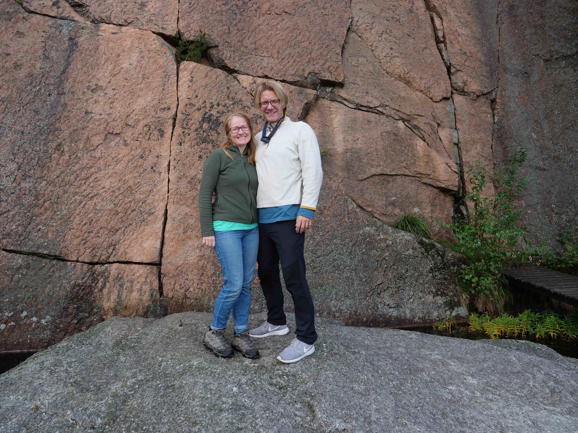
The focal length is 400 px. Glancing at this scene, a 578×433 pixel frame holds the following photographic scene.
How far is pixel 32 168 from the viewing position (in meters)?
3.98

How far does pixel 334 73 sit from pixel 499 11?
2989 millimetres

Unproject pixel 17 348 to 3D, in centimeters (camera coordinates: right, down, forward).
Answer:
(-253, 123, 370)

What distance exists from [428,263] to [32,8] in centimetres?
515

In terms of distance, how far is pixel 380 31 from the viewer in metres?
5.34

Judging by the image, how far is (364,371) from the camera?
2672 mm

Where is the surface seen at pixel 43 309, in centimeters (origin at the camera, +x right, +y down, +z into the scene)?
(-235, 90, 381)

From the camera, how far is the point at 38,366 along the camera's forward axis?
2.88 meters

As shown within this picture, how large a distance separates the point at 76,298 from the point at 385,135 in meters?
4.01

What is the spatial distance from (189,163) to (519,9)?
5444mm

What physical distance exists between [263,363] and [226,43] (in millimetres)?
3677

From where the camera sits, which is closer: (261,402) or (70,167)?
(261,402)

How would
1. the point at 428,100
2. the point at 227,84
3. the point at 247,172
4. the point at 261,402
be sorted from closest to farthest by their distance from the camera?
the point at 261,402 < the point at 247,172 < the point at 227,84 < the point at 428,100

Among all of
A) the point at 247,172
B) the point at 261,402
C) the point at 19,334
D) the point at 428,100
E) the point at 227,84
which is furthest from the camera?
the point at 428,100

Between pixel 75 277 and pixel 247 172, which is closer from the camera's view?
pixel 247 172

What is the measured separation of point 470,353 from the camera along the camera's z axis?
317cm

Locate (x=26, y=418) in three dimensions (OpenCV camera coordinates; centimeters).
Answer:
(-150, 115, 227)

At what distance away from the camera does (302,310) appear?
2711mm

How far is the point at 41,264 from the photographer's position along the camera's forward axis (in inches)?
153

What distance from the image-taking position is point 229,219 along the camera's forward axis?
8.92 ft

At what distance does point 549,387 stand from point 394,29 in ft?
15.1

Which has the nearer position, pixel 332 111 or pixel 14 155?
pixel 14 155

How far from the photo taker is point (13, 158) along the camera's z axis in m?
3.95
